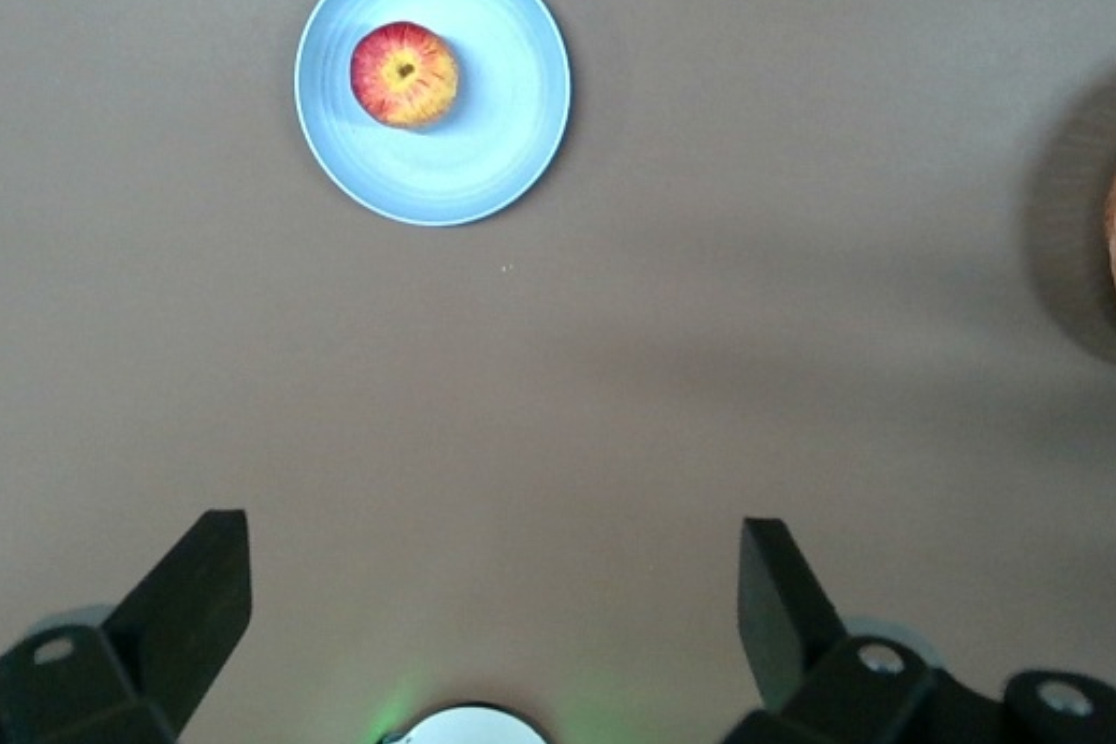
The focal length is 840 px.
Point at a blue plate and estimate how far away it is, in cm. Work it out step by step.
Location: (459, 168)
Edge pixels: (295, 84), (568, 84)
Size in pixels = 568 - 295 = 273 px
Physical size: about 20.0 cm
Distance = focal length * physical size / size in pixels = 840 * 20.0 / 273 = 61.5 cm
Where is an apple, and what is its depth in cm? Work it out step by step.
Location: (405, 76)
Edge pixels: (351, 75), (456, 75)
Size in pixels = 456 - 351 = 105 px
Physical size: about 7.1 cm
Distance = focal length * physical size / size in pixels = 840 * 7.1 / 105 = 56.8 cm
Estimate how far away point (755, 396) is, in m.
0.659
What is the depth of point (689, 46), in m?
0.612
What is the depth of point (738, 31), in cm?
60.9
